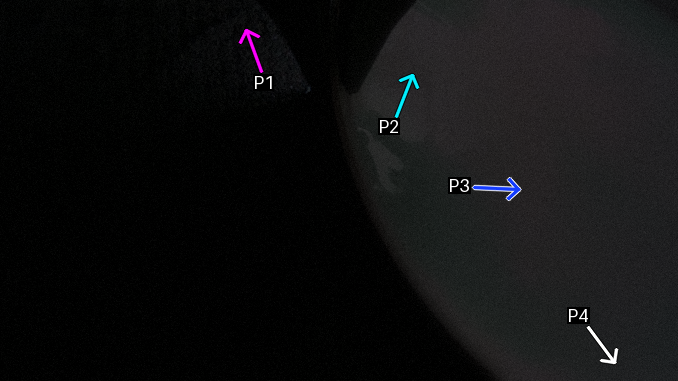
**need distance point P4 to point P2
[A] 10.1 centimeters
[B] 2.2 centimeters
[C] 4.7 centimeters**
A

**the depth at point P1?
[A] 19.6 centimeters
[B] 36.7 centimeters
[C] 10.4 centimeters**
C

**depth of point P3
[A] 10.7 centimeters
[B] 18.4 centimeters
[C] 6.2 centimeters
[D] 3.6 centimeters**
A

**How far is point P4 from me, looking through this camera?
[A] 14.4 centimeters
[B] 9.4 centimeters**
B

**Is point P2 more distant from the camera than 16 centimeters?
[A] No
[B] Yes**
A

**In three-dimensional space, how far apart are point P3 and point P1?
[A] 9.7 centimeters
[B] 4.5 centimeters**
A

